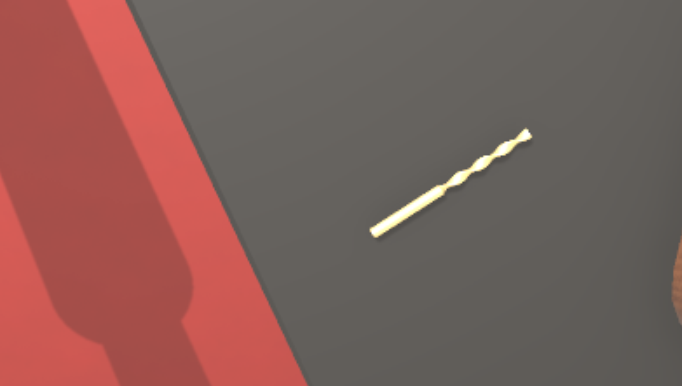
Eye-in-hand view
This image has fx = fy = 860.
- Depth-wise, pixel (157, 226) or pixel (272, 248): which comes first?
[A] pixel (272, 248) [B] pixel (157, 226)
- A
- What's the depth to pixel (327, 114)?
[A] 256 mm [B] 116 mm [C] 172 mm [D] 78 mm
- A
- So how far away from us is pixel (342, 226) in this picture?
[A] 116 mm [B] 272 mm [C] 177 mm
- B
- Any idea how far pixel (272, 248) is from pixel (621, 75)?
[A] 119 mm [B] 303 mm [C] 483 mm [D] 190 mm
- A
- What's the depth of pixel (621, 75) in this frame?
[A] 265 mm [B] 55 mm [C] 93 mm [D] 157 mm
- A
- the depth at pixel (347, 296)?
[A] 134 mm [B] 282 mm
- B
